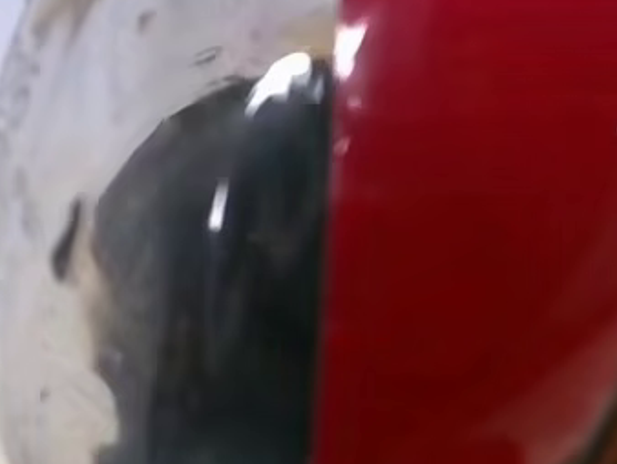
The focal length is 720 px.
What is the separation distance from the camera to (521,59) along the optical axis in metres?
0.125

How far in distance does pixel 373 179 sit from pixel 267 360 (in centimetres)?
3.3

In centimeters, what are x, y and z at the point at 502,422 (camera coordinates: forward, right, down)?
(11.5, 3.1, 3.1)

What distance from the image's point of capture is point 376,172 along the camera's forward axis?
0.368ft

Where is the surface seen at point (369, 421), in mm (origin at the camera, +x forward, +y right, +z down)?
(108, 9, 29)

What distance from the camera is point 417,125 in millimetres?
115

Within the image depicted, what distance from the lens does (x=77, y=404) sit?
18.0cm

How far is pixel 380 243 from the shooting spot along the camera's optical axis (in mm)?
111

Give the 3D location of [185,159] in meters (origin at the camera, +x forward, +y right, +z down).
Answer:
(0.153, -0.026, -0.015)

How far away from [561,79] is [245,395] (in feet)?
0.248

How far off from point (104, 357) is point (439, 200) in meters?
0.087

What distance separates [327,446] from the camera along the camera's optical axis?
10.3 centimetres

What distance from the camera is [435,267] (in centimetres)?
11.3

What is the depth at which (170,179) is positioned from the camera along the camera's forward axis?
15.4cm

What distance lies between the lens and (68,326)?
194 millimetres

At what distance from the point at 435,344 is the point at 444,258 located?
0.014 m
